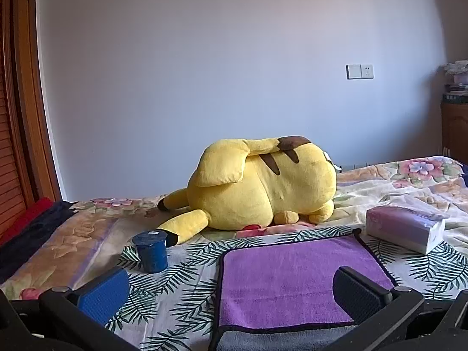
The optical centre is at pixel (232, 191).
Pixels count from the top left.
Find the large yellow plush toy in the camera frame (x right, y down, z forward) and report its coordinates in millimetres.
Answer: (30, -34, 789)
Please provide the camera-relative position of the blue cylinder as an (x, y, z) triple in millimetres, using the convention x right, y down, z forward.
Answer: (-157, 90, 582)
